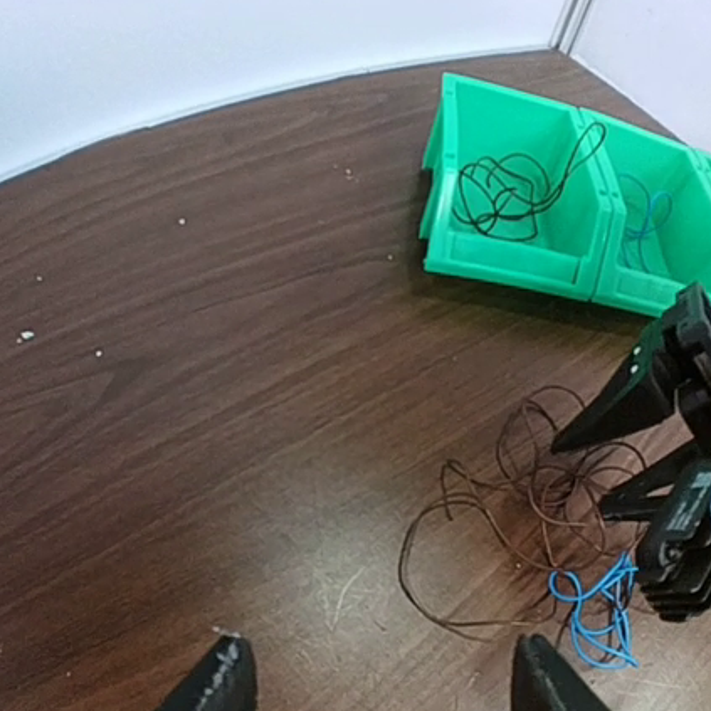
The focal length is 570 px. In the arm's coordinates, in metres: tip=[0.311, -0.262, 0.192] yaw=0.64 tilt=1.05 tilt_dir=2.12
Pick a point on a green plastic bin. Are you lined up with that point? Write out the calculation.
Green plastic bin: at (495, 121)
Going straight down, the gripper lands at: (320, 696)
Gap right in the picture ≈ 0.113 m
Gap up in the picture ≈ 0.416 m
Picture right, in the arm's axes = (cos(yaw), sin(yaw)) = (cos(0.64), sin(0.64)) = (0.802, 0.597)
Picture up, in the arm's axes = (-sin(yaw), cos(yaw)) = (-0.597, 0.802)
Move = gap right × picture right + gap up × picture up = 0.113 × (0.802, 0.597) + 0.416 × (-0.597, 0.802) = (-0.158, 0.401) m
Target = tip + move = (0.311, -0.262) + (-0.158, 0.401) = (0.153, 0.139) m
Distance to move = √((-0.158)² + 0.401²) = 0.431 m
Lined up (within 0.02 m)? 0.431 ≥ 0.02, so no
